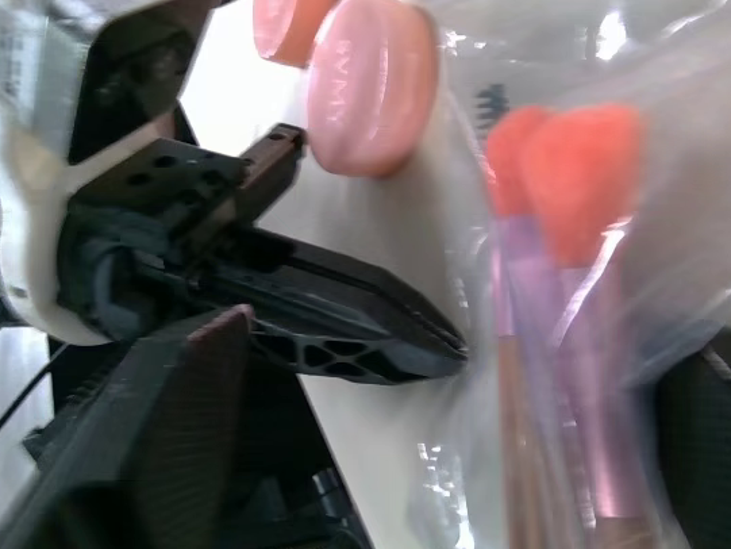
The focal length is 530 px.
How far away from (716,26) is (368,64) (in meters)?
0.09

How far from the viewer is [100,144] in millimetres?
119

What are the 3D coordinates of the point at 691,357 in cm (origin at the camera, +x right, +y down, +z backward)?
(4.5, 1.2, -7.2)

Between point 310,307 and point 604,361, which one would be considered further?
point 310,307

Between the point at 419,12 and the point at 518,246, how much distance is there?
0.09 m

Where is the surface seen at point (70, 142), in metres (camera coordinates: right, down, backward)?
(-0.060, -0.027, -0.110)

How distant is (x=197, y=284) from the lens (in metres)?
0.13

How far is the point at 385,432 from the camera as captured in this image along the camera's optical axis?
0.525 feet

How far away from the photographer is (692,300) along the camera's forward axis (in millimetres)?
75

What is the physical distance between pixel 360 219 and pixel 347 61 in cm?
4.8

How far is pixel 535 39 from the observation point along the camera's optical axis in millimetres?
106

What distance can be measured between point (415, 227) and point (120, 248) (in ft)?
0.24

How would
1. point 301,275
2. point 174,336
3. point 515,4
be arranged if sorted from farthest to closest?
point 301,275
point 515,4
point 174,336

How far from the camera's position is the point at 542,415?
0.296ft

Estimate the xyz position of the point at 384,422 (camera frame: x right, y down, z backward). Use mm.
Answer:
(6, 45, -161)

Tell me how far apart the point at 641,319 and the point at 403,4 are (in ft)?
0.36

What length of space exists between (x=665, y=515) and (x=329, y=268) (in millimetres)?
88

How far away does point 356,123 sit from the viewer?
152 mm

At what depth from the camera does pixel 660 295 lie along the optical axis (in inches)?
3.03

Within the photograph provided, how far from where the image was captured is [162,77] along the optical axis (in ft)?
0.39

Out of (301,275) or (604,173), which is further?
(301,275)

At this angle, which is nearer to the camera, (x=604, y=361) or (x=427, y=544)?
(x=604, y=361)

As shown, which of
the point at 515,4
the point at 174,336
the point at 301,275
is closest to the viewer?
the point at 174,336
